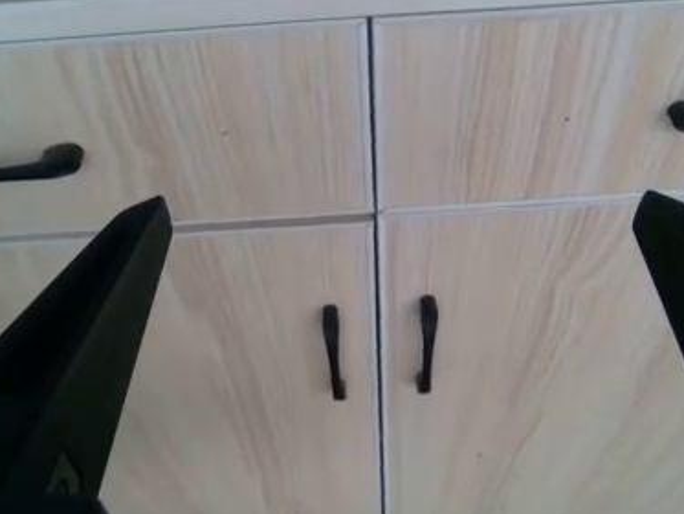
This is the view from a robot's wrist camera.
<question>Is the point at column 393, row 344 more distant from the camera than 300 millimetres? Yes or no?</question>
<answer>Yes</answer>
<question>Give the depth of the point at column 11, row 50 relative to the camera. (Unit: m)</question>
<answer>0.281 metres</answer>
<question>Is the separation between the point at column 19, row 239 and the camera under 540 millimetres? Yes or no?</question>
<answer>Yes</answer>
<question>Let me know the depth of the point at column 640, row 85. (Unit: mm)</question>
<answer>327 millimetres</answer>
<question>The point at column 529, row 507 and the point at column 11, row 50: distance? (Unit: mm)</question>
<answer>885 millimetres</answer>
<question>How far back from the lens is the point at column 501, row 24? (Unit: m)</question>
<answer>0.290 metres</answer>
